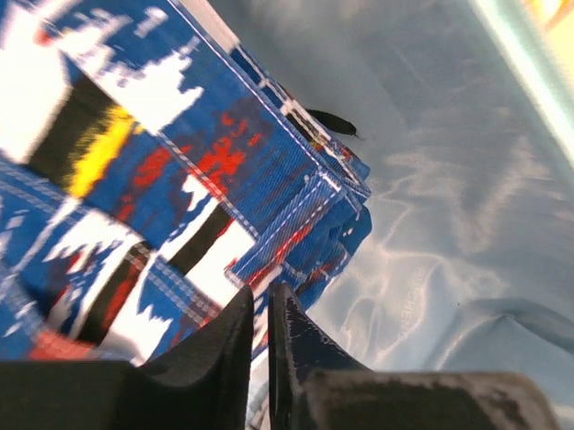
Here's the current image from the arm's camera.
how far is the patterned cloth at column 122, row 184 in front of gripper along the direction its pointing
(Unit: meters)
Around 0.033 m forward.
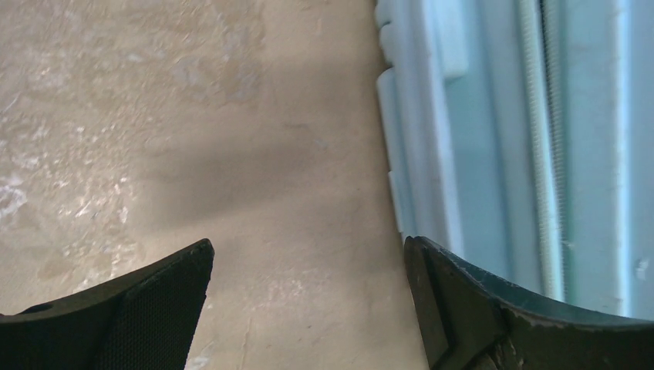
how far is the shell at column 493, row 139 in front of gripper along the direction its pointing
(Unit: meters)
Around 0.024 m forward.
